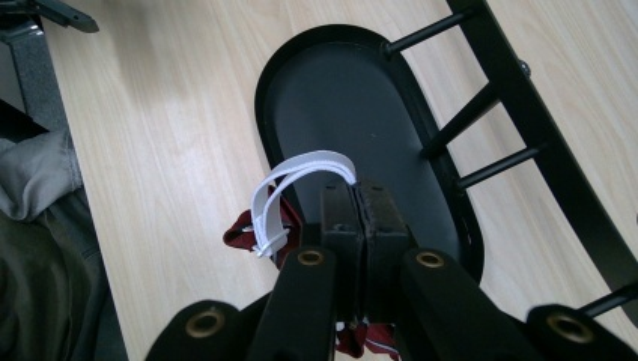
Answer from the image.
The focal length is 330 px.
Looking through the camera, the surface at (100, 15) is about 37.0 cm away.
Checking the surface at (50, 29) against the surface at (325, 202), the farther from the camera turns out to be the surface at (50, 29).
The scene depth at the surface at (372, 59) is 33.3 cm.
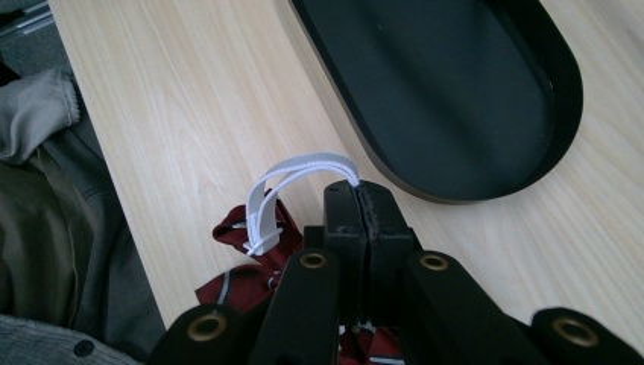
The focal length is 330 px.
Looking through the camera, the surface at (512, 99) is about 25.1 cm away.
Checking the surface at (17, 297) against the surface at (175, 291), the farther from the camera turns out to be the surface at (17, 297).
The scene depth at the surface at (460, 58) is 25.9 cm.
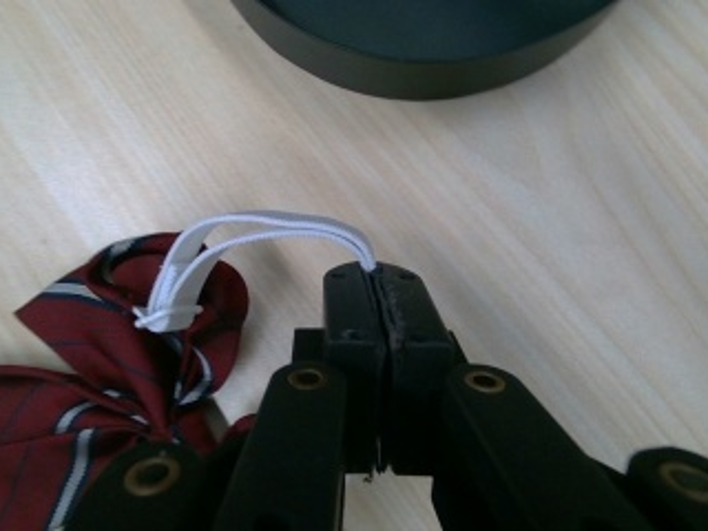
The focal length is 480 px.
Looking through the camera, the surface at (494, 193) is about 15.7 cm away.
The scene depth at the surface at (594, 102) is 15.8 cm.
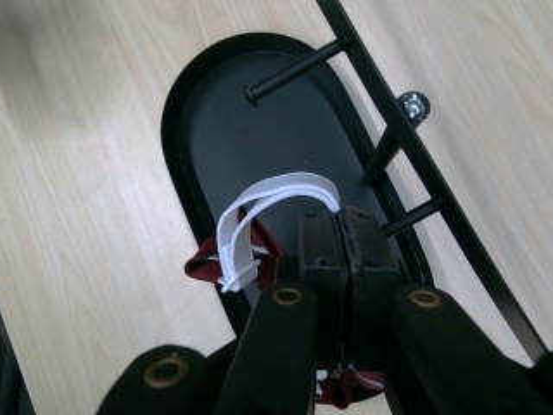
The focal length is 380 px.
Looking through the camera, the surface at (161, 161) is about 33.5 cm away.
The scene depth at the surface at (272, 57) is 32.2 cm.
